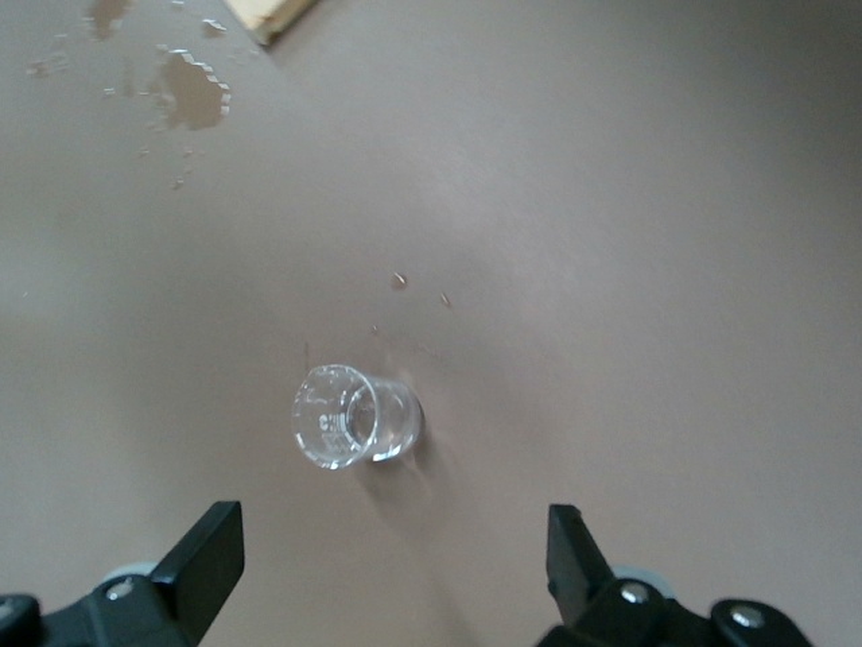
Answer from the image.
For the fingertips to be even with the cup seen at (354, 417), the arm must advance 14.4 centimeters.
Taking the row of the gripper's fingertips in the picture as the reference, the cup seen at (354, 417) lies above it.
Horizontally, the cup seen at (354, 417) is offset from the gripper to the left.
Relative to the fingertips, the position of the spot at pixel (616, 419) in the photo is higher.
